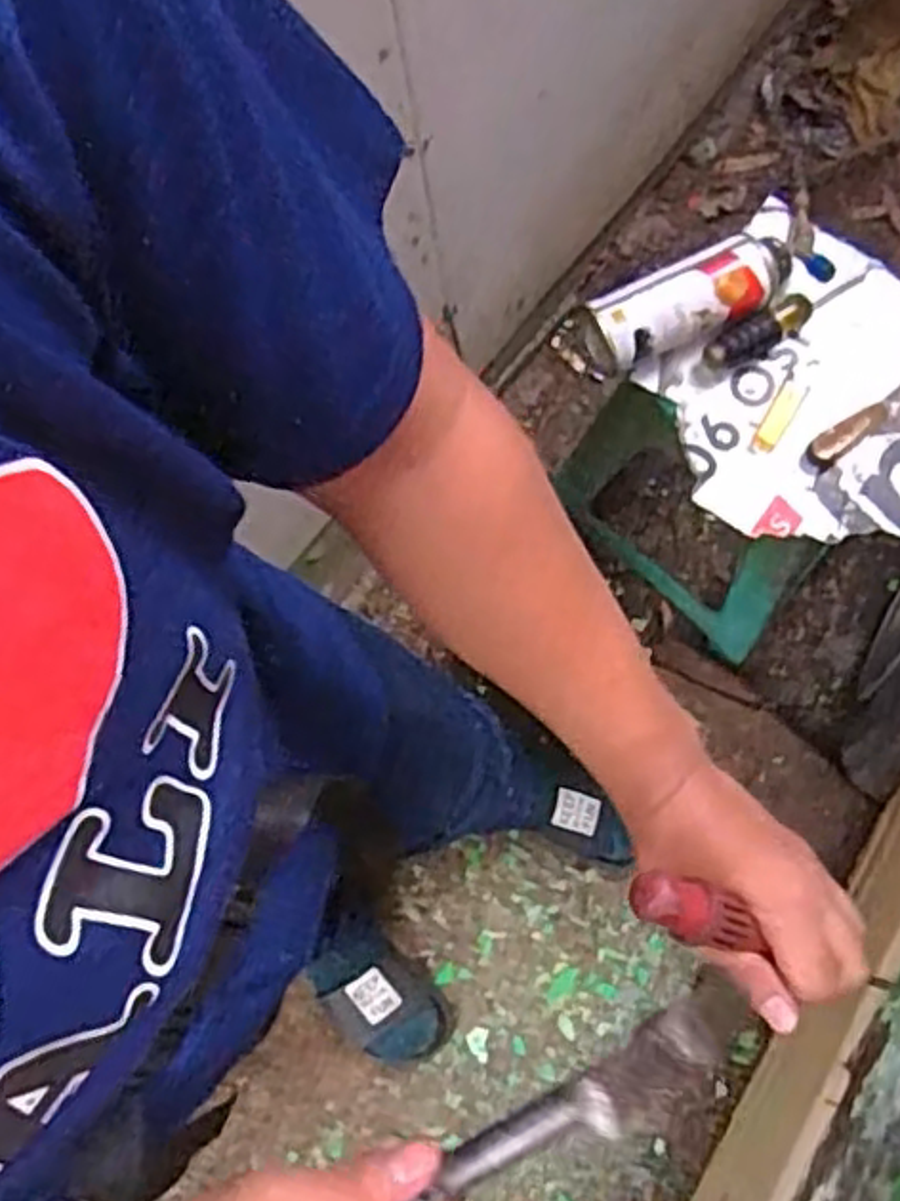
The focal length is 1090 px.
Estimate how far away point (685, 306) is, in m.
0.918
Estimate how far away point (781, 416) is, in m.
0.959
